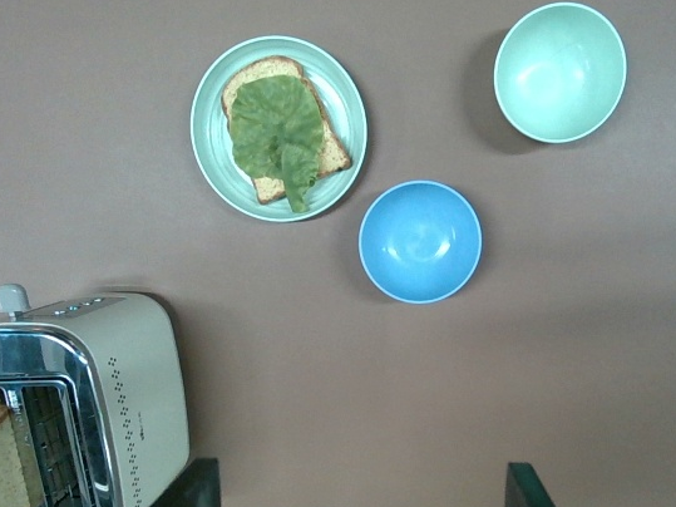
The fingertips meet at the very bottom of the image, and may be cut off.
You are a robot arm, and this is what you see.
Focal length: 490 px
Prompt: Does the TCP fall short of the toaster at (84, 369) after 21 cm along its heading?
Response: yes

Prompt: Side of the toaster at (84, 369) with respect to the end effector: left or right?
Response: Looks like left.

